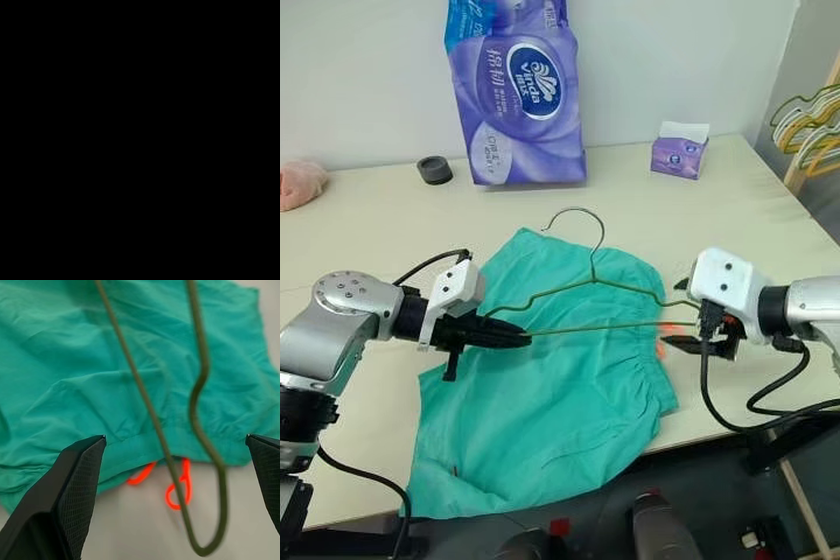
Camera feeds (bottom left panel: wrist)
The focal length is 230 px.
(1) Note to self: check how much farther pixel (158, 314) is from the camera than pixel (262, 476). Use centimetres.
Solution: 16.1 cm
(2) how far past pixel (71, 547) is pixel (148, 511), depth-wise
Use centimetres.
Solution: 11.1 cm
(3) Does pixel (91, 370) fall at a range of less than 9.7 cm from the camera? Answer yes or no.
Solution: no
